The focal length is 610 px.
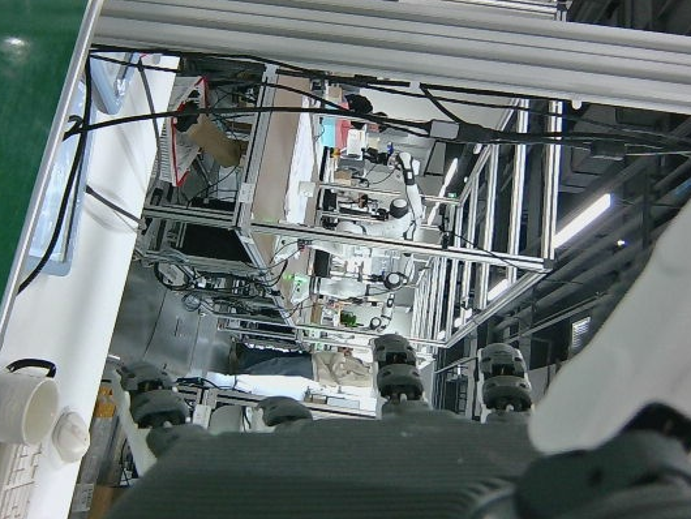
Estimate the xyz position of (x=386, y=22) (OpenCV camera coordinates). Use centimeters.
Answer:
(3.6, -20.8, 52.8)

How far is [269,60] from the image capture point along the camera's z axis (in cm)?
53.9

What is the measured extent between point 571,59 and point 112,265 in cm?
89.7

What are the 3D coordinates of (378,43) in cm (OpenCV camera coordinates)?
(2.9, -18.9, 52.8)

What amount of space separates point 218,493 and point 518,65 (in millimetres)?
473

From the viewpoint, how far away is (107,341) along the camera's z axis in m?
1.156

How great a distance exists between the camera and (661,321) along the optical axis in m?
0.154

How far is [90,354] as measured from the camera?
1.081 meters

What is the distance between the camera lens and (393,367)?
0.332 m

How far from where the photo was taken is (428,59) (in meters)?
0.525

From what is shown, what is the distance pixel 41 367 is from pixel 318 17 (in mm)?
595

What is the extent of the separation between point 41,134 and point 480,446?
292mm

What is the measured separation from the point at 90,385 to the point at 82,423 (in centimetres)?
8.0

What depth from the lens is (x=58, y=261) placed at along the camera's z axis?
845mm

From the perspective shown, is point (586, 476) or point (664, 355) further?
point (664, 355)

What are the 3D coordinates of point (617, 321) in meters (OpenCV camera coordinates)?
(0.072, 0.016, 0.161)

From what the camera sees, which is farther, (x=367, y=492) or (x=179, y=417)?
(x=179, y=417)

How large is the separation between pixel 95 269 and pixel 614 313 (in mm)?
1029

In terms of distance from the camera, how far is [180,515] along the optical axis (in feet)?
0.470

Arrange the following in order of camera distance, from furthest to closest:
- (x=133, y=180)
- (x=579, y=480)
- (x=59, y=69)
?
(x=133, y=180) → (x=59, y=69) → (x=579, y=480)

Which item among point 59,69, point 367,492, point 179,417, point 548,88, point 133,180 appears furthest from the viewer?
point 133,180

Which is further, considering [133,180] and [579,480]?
[133,180]

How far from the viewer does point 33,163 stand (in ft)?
1.091
